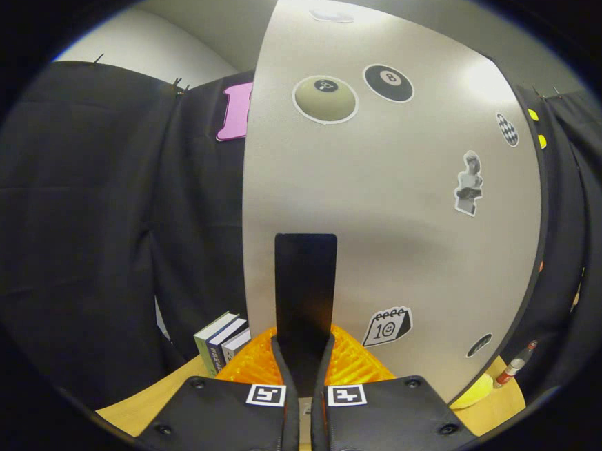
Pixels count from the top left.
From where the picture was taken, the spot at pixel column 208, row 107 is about 0.691 m away.
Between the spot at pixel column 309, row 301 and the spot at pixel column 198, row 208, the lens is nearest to the spot at pixel column 309, row 301.
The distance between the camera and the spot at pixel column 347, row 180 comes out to 0.140 m.
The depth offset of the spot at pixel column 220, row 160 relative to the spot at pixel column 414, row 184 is 0.545 m.
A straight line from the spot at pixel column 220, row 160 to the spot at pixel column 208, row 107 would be 0.281 m long.
